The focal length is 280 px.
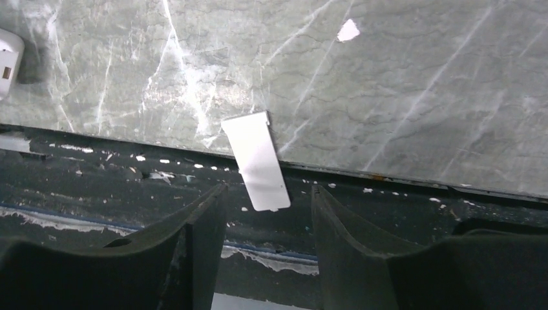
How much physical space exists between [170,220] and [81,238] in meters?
0.18

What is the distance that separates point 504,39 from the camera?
0.12 m

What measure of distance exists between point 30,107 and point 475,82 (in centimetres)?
25.5

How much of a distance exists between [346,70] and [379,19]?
0.085 ft

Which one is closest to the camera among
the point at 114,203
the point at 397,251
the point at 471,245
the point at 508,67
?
the point at 471,245

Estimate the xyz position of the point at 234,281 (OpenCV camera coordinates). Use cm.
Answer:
(-3.4, 9.7, 21.3)

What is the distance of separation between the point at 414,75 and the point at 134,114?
0.510 ft

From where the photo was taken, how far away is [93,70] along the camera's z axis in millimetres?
158

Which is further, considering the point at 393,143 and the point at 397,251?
the point at 393,143

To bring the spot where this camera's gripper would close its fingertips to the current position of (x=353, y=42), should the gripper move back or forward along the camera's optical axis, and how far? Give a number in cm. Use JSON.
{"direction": "back", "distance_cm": 1.8}

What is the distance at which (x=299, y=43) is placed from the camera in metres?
0.14

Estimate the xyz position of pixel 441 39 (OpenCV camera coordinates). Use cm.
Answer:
(7.3, -5.1, 12.5)

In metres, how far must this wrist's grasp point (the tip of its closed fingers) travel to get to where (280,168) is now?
0.02

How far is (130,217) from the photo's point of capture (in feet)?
0.67

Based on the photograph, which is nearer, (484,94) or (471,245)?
(471,245)

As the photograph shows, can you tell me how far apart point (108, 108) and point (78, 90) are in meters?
0.02

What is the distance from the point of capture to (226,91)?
0.15m

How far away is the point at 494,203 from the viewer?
6.18 inches

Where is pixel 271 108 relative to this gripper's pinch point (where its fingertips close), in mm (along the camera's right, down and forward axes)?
(1, -43, 2)

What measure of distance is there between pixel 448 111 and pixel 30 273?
6.27 inches

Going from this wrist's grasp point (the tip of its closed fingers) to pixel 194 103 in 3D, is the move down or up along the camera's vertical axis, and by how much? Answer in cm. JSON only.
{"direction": "up", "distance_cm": 4.7}

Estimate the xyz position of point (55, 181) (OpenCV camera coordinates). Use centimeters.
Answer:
(-16.1, 2.0, 20.0)

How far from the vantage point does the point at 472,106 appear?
0.14 metres

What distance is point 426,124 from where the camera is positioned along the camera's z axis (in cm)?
14.3

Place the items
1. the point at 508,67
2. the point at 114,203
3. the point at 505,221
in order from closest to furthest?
the point at 508,67, the point at 505,221, the point at 114,203

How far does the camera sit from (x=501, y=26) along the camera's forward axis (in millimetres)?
119

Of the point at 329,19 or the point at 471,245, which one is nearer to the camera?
the point at 471,245
